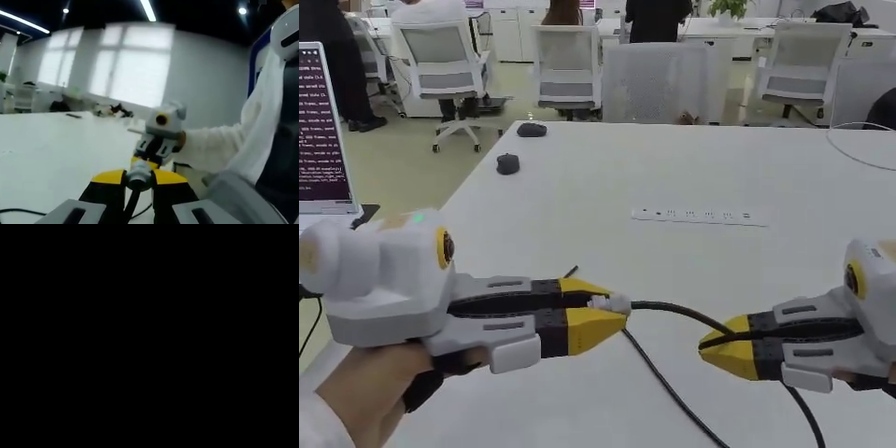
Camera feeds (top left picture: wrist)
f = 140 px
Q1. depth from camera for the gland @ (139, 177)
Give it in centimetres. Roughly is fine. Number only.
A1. 10

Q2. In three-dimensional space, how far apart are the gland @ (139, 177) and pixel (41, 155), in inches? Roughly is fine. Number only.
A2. 22

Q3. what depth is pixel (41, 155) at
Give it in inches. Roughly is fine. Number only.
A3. 17

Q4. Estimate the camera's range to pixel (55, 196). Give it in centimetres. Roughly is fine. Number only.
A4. 27

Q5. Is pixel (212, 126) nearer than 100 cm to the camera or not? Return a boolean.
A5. false

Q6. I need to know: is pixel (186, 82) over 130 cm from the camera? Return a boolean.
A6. true

